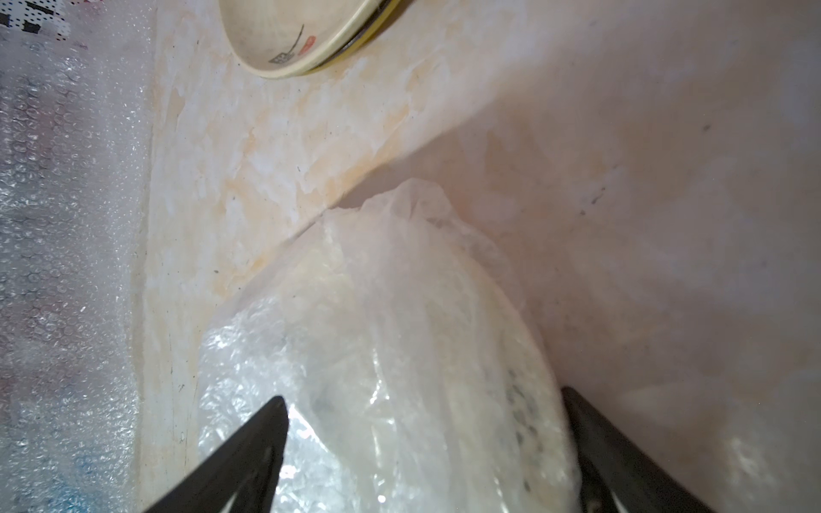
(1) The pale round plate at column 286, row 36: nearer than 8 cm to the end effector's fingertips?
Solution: No.
